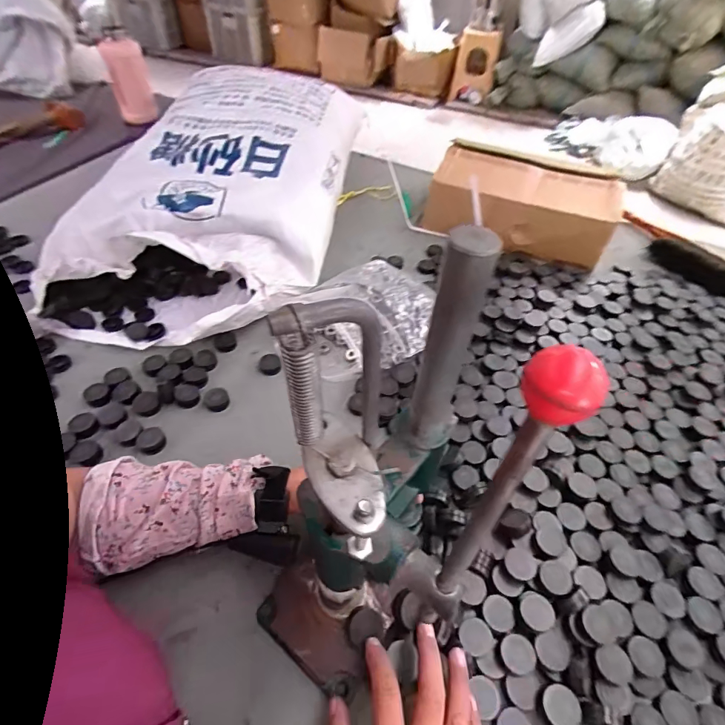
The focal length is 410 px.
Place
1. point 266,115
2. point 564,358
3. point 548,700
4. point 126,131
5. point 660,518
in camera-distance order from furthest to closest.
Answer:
point 126,131
point 266,115
point 660,518
point 548,700
point 564,358

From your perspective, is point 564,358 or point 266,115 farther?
point 266,115

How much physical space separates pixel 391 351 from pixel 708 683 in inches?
20.00

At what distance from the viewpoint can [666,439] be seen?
1.835ft

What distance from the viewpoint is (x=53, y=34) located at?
3.890ft

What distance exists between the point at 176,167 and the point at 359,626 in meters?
0.798

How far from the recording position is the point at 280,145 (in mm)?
814

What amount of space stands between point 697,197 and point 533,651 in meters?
2.694

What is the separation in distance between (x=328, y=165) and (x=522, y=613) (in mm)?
795

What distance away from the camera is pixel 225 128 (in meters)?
0.837

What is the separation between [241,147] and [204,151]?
70 mm

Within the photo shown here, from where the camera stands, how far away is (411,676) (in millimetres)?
372

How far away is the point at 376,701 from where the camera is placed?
0.321m

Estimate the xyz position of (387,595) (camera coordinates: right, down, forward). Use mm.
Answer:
(25, 235, 417)

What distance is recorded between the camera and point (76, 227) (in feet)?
2.350

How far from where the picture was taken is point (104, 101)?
1175mm

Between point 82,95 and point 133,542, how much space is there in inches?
53.14

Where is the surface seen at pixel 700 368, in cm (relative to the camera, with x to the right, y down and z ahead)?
(52.6, 0.9, 64.1)

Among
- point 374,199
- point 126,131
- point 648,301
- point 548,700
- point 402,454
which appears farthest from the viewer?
point 126,131

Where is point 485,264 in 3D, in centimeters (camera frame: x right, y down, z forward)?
(6.3, -5.0, 20.9)

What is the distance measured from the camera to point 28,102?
3.503 ft

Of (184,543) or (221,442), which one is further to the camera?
(221,442)

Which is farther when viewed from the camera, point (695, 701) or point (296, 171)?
point (296, 171)
